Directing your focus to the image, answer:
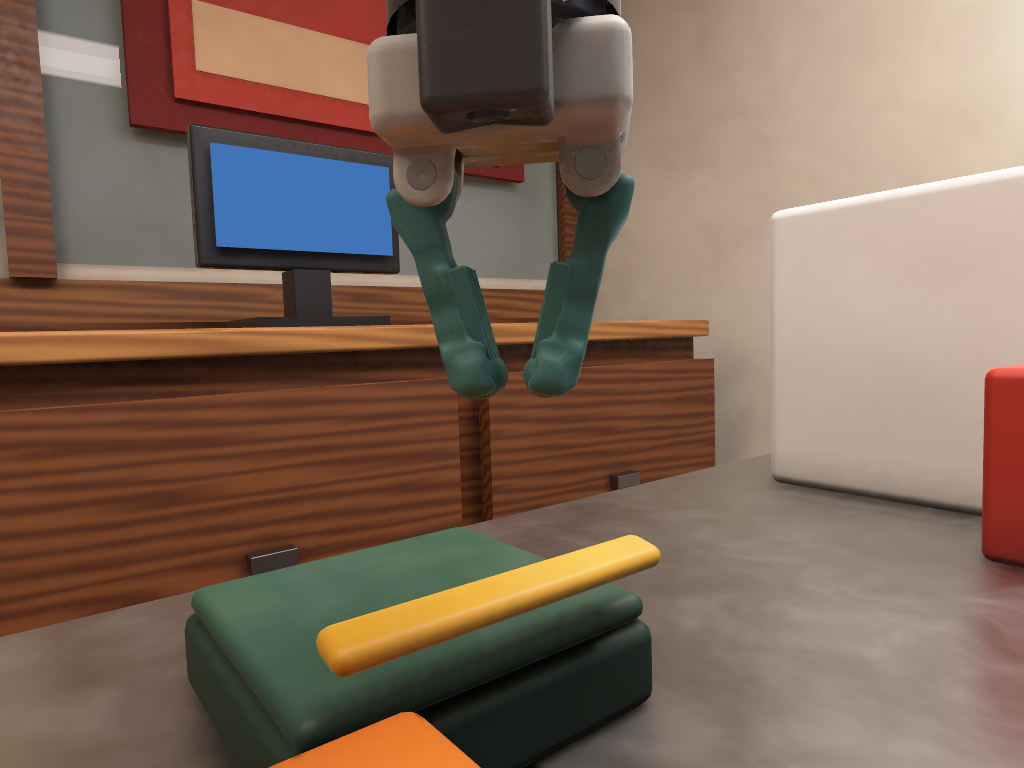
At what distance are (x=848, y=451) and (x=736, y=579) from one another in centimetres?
28.4

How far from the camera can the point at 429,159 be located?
196 mm

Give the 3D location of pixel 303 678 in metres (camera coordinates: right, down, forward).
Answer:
(-0.075, 0.106, 0.238)

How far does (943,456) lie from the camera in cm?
59.8

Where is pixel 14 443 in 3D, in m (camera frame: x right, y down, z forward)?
(-0.874, 0.105, 1.162)

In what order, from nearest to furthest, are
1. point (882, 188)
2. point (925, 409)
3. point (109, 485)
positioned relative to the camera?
point (925, 409), point (109, 485), point (882, 188)

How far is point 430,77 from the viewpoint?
0.159 meters

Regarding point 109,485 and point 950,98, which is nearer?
point 109,485

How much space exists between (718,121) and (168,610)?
9.136 ft

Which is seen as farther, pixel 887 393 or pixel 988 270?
pixel 887 393

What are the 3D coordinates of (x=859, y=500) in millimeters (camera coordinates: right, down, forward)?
(344, 115, 654)

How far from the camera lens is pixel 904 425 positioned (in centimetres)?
62.2

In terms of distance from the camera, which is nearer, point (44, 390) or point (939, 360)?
point (939, 360)

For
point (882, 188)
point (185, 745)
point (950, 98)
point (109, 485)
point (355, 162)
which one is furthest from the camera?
point (882, 188)

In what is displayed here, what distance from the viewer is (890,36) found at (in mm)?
2168

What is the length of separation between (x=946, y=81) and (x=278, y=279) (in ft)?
7.718

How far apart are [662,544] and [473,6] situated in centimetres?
46.1

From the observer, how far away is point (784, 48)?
2456 millimetres

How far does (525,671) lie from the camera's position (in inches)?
10.42

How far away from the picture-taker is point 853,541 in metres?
0.531

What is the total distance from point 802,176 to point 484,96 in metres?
2.614

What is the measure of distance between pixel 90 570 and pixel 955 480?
1.377 meters

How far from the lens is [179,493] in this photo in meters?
1.326
